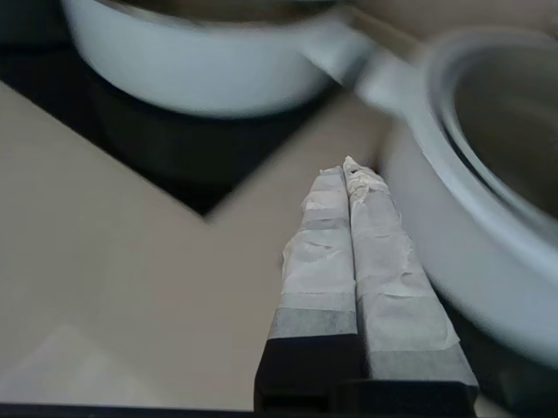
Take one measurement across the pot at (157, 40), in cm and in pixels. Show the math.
Real span ≈ 25.5 cm
Endpoints: (71, 26), (317, 67)
Apparent span = √((317 − 71)² + (67 − 26)²) = 249 px
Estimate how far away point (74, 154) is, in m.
0.363
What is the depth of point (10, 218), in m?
0.315
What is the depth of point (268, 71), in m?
0.394
